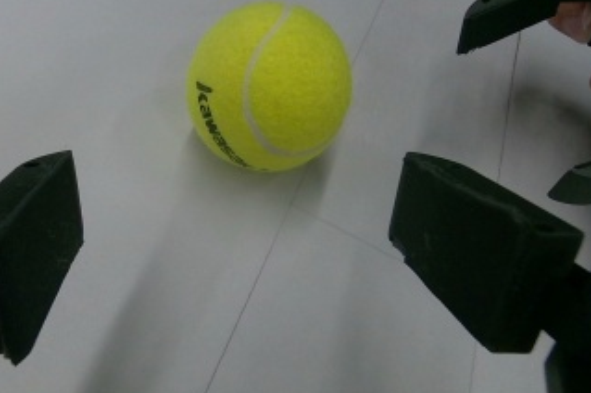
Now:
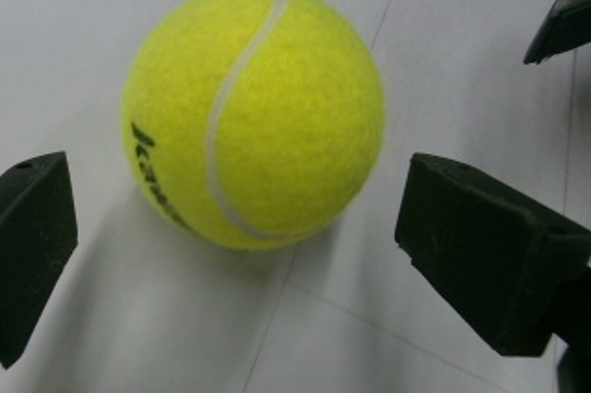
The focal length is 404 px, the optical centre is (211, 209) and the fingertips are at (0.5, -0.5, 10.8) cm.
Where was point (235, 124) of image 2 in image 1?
[261, 74]
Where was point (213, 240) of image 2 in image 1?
[243, 154]
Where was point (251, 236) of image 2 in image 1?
[268, 149]
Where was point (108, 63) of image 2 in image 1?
[166, 63]
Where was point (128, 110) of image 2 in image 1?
[195, 74]
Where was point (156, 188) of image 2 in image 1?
[210, 120]
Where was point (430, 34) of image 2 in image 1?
[401, 48]
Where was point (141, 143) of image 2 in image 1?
[203, 92]
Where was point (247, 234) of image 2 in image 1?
[266, 147]
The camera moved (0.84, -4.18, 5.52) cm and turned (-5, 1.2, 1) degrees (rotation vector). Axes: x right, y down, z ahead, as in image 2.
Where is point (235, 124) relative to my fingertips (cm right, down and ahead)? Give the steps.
In image 1: (261, 74)
Lens distortion: small
Without the rotation = (261, 74) rotated by (5, -1.2, -1) degrees = (251, 33)
Parallax in y = 33 - 124 = -91 px
Pixels from centre = 33 - 209 = -176 px
Depth = (focal length * move down - pixels from centre * move ahead) / parallax = (404 * (-4.18) - (-176) * 5.52) / (-91) = (-1688.72 - (-971.52)) / (-91) = -717.2 / (-91) = 7.9 cm
Right of the camera = (x - centre x) * depth / focal length = (235 - 211) * 7.9 / 404 = 0.5 cm
Down from the camera = (y - centre y) * depth / focal length = (124 - 209) * 7.9 / 404 = -1.7 cm
Offset = (right, down, depth) - fingertips = (0.5, -1.7, 7.9) - (0.5, -0.5, 10.8) = (0.0, -1.2, -2.9) cm
Between the fingers? no
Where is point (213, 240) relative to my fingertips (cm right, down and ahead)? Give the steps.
In image 1: (243, 154)
Lens distortion: small
Without the rotation = (243, 154) rotated by (5, -1.2, -1) degrees = (234, 117)
Parallax in y = 117 - 240 = -123 px
Pixels from centre = 117 - 209 = -92 px
Depth = (focal length * move down - pixels from centre * move ahead) / parallax = (404 * (-4.18) - (-92) * 5.52) / (-123) = (-1688.72 - (-507.84)) / (-123) = -1180.88 / (-123) = 9.6 cm
Right of the camera = (x - centre x) * depth / focal length = (213 - 211) * 9.6 / 404 = 0.0 cm
Down from the camera = (y - centre y) * depth / focal length = (240 - 209) * 9.6 / 404 = 0.7 cm
Offset = (right, down, depth) - fingertips = (0.0, 0.7, 9.6) - (0.5, -0.5, 10.8) = (-0.5, 1.2, -1.2) cm
Between the fingers? yes
